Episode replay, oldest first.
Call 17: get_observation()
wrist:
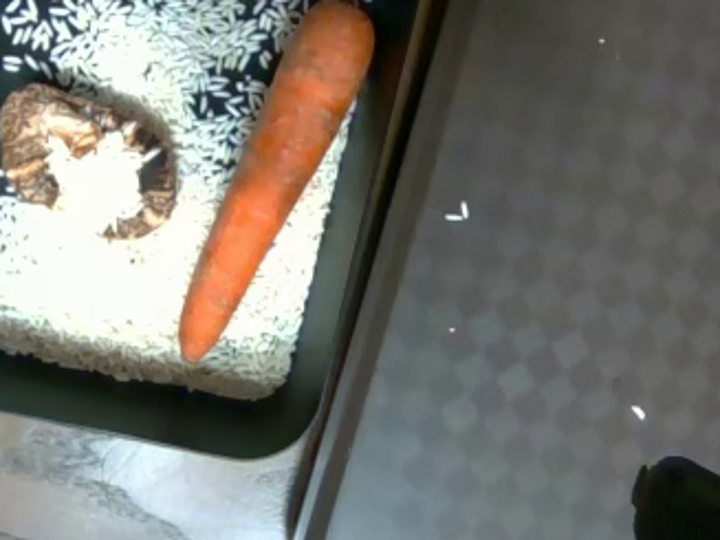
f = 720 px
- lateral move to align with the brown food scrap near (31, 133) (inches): left: 3.4
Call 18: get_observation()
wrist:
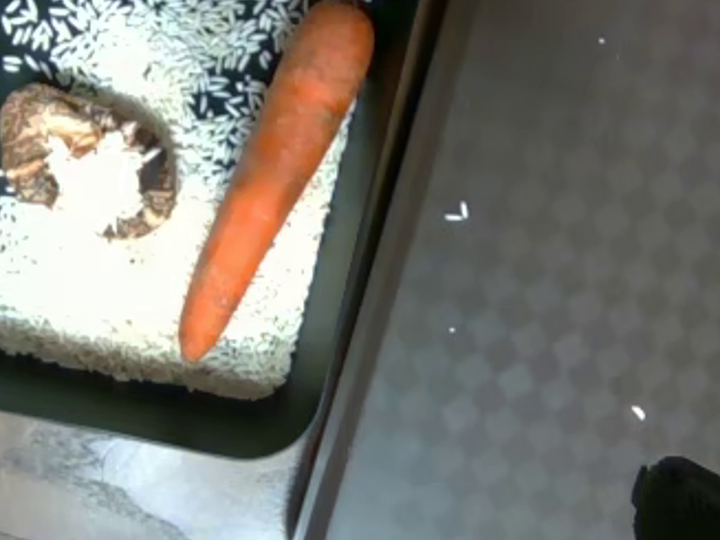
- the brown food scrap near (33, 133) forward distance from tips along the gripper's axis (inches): 6.1
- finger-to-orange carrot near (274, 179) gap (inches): 6.1
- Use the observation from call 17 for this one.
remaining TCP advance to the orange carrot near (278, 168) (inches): 6.1
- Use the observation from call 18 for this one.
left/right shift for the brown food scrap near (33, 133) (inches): left: 3.4
